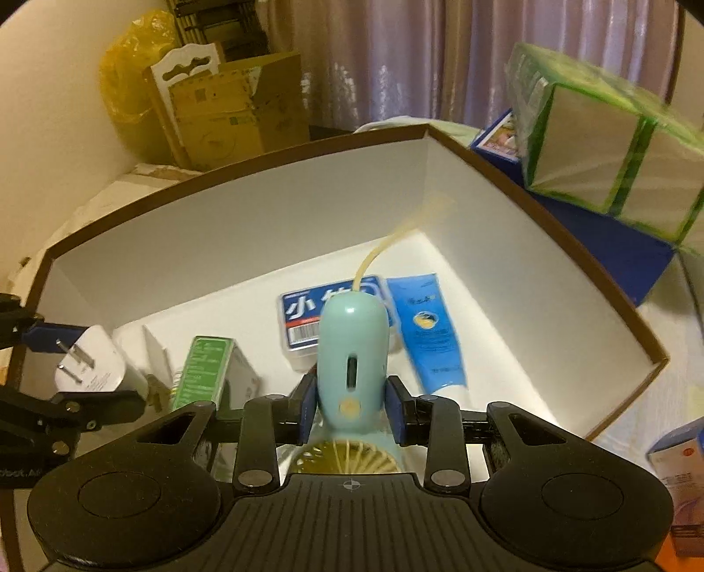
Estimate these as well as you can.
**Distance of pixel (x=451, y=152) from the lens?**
8.8 inches

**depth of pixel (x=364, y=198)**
10.8 inches

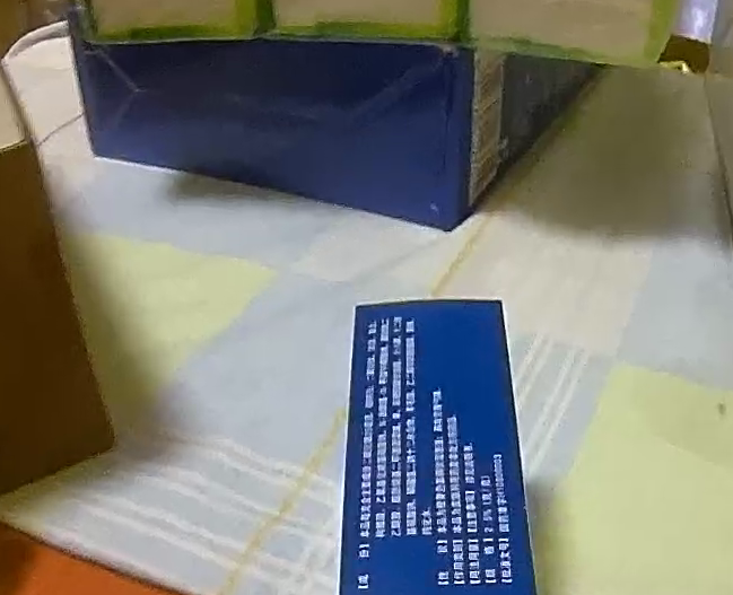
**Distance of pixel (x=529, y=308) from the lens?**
13.0 inches

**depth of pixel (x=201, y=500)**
10.1 inches

